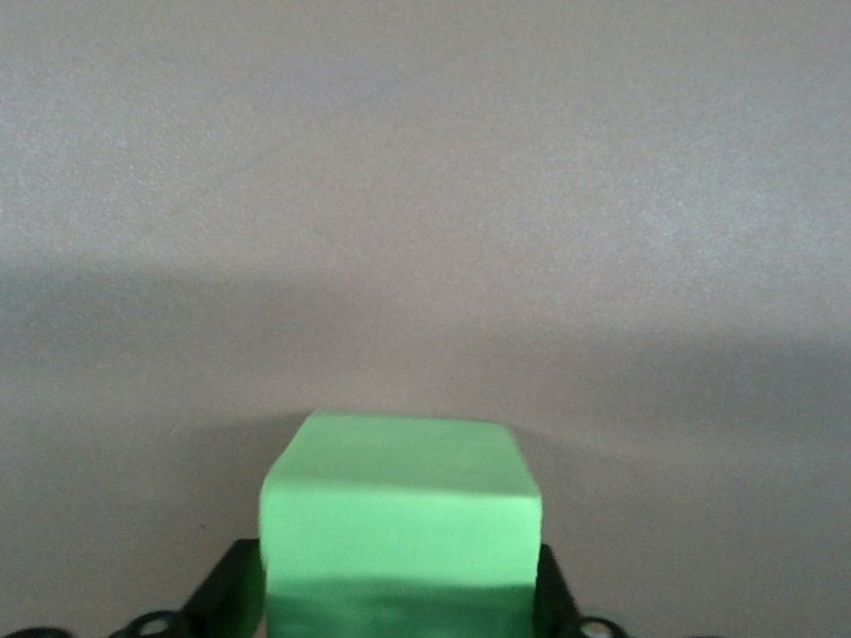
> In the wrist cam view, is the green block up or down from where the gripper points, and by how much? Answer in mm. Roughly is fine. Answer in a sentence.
You need 32 millimeters up.
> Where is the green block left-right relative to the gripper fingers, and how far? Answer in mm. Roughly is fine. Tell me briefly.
About 5 millimeters right, I think.
